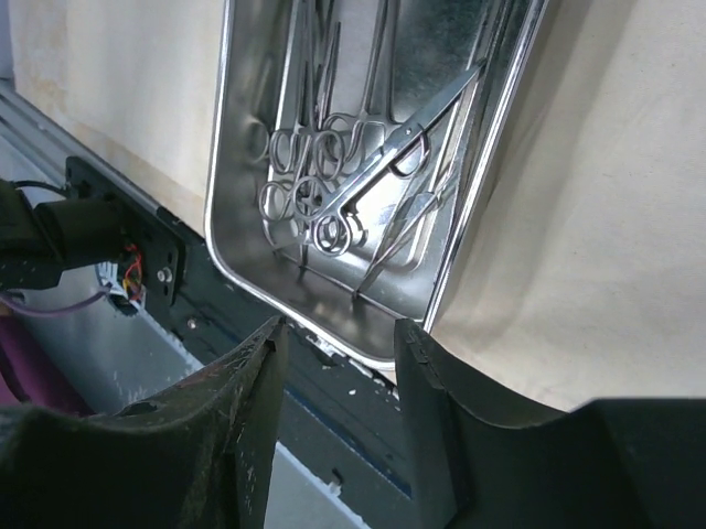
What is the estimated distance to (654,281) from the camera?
0.178 meters

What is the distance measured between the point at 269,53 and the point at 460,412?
0.254m

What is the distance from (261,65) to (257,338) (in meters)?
0.204

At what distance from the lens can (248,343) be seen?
117 mm

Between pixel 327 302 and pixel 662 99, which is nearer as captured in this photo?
pixel 662 99

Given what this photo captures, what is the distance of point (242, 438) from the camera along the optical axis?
0.083m

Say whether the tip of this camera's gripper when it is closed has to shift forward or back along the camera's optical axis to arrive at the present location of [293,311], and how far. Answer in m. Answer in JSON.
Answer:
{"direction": "forward", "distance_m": 0.095}

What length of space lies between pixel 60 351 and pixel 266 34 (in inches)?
22.47

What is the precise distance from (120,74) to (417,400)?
0.391 m

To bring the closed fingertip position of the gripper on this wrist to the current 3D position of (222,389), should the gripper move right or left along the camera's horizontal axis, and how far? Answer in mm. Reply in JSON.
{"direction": "left", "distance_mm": 22}

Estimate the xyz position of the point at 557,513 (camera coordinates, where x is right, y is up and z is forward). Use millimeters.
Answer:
(21, -25, 44)

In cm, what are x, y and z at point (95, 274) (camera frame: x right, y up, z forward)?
(-29.0, -0.7, 48.2)

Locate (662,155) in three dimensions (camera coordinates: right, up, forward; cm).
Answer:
(12.0, 4.4, 16.6)

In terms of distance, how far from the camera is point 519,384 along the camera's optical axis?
0.736ft

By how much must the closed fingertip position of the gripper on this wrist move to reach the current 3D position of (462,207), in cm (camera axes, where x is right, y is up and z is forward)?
(4.8, 4.5, 2.7)

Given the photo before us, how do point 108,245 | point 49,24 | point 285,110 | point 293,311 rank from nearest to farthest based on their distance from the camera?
1. point 293,311
2. point 285,110
3. point 108,245
4. point 49,24

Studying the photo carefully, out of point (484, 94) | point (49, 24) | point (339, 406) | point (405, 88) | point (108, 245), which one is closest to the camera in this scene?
point (484, 94)

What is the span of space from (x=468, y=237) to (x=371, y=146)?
0.243 ft

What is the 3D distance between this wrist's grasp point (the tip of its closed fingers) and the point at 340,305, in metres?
0.109

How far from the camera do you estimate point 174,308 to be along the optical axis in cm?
40.2

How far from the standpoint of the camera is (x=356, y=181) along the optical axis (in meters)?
0.249

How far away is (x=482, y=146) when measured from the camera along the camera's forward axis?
0.544 feet

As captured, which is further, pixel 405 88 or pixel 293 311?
pixel 293 311

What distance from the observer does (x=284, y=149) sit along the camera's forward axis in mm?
277

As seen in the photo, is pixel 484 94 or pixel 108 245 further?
pixel 108 245

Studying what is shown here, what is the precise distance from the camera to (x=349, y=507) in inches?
12.81

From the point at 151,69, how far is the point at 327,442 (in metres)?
0.320
